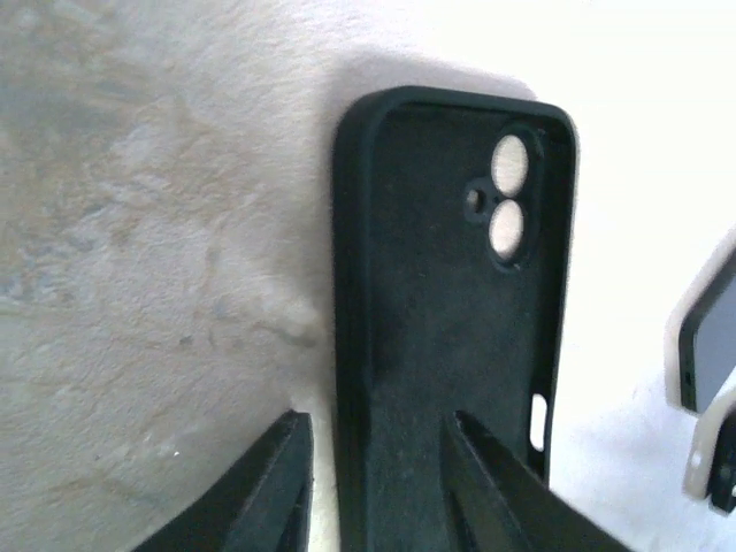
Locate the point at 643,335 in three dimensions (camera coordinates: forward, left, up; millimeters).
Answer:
(207, -127, -27)

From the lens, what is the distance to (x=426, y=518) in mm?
128

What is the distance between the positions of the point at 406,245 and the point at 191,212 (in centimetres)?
4.8

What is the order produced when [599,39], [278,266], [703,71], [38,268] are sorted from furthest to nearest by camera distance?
[703,71], [599,39], [278,266], [38,268]

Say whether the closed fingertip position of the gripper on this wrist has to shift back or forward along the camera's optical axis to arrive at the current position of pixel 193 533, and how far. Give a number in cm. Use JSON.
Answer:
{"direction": "back", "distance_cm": 4.3}

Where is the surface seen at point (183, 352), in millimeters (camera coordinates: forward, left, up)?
(81, 34, -14)

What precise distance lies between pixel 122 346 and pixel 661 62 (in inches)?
7.95

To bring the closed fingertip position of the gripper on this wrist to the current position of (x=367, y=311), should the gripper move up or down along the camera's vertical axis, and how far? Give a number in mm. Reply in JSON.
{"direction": "up", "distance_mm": 26}

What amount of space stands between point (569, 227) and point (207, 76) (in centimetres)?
11.1

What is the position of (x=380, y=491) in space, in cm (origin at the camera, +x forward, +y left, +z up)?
(11.4, -0.3, -5.5)

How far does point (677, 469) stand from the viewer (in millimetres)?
280

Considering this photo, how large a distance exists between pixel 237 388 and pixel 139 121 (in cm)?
5.1

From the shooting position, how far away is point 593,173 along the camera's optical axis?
0.154 m

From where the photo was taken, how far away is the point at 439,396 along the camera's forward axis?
121mm

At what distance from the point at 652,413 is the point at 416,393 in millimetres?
185

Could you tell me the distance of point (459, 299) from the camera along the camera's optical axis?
0.393 ft

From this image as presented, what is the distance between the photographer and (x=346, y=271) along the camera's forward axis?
9.6cm

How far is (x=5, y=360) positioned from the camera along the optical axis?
66 millimetres

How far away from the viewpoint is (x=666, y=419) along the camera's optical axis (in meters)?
0.250

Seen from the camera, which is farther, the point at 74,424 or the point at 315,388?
the point at 315,388

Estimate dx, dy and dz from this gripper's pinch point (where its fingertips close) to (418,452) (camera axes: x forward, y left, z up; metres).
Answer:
(0.025, -0.012, -0.013)

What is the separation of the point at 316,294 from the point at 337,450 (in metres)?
0.040

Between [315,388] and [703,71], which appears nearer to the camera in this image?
[315,388]

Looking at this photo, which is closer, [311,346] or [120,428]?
[120,428]

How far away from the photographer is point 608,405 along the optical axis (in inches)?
7.79

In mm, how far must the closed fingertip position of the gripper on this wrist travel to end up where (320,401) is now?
15

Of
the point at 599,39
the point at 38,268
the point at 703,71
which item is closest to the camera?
the point at 38,268
